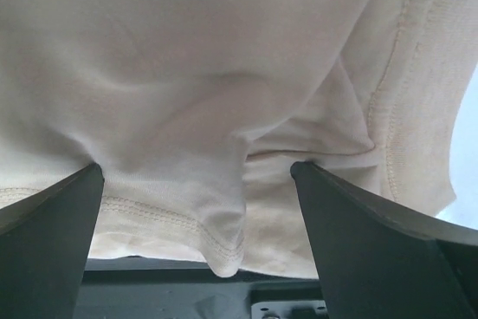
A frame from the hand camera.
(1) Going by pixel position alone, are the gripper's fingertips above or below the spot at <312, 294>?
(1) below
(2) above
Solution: (2) above
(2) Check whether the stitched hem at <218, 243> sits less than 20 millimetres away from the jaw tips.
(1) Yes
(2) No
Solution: (2) No
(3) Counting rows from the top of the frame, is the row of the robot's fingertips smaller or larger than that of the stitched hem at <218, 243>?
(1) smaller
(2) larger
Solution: (1) smaller
